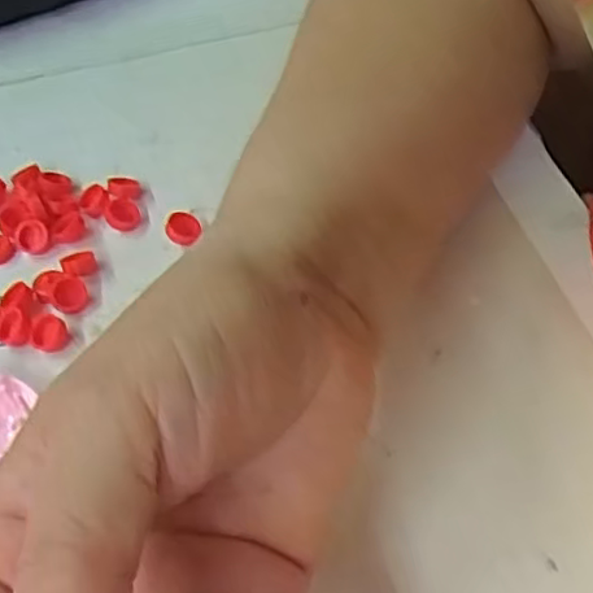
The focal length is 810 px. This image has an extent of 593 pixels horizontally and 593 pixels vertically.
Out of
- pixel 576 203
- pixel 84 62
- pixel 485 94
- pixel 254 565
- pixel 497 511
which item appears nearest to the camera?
pixel 254 565

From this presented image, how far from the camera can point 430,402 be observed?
24.5 centimetres

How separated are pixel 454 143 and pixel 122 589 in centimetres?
16.9

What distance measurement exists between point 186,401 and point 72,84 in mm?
264

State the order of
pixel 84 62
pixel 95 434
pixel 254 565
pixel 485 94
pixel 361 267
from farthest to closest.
pixel 84 62, pixel 485 94, pixel 361 267, pixel 254 565, pixel 95 434

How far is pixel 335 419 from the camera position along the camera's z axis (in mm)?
180

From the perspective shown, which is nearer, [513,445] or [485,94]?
[513,445]

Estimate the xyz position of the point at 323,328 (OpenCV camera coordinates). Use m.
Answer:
(0.006, 0.007, 0.180)

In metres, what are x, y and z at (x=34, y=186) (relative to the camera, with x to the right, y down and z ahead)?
(-0.100, -0.042, 0.306)

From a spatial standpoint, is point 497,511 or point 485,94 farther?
point 485,94

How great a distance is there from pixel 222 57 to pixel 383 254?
0.210 m

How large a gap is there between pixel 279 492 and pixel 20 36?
308 mm

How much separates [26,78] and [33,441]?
25.6 centimetres

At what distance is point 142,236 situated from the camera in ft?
0.975

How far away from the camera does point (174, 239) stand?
0.951 feet

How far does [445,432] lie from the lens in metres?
0.238

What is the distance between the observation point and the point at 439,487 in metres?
0.226

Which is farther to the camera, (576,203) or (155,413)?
(576,203)

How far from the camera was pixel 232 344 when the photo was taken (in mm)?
159

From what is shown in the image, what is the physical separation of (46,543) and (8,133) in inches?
10.13

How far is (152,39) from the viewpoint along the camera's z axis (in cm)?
39.2

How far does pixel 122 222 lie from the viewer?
0.976ft

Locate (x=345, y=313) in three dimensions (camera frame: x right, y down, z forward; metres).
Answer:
(0.011, 0.004, 0.187)
